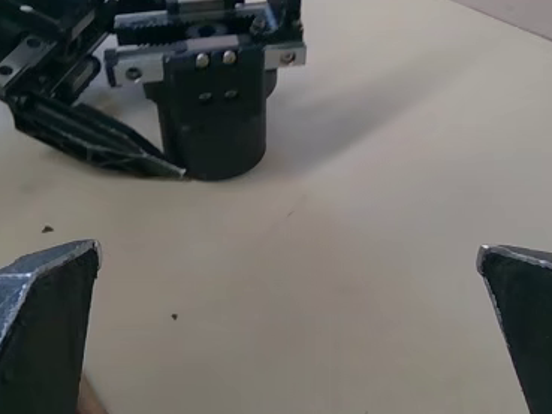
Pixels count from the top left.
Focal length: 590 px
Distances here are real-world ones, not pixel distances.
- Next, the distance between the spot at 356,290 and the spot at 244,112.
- ~0.083 metres
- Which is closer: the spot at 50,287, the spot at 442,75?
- the spot at 50,287
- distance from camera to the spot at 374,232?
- ~0.231 metres
